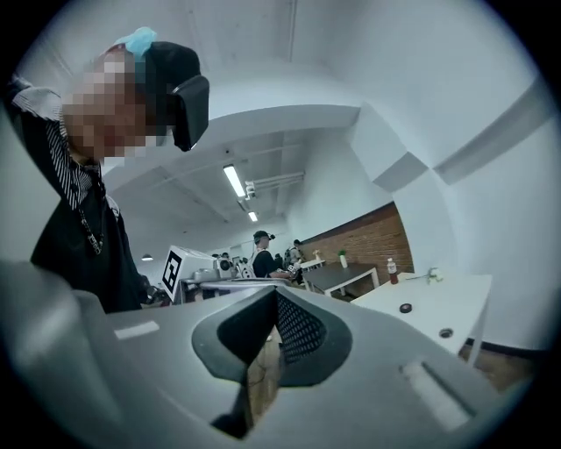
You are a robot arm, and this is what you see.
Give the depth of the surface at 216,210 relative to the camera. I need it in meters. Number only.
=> 3.873
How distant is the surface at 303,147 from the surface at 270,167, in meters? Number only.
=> 0.808
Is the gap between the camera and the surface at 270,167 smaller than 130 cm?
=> No
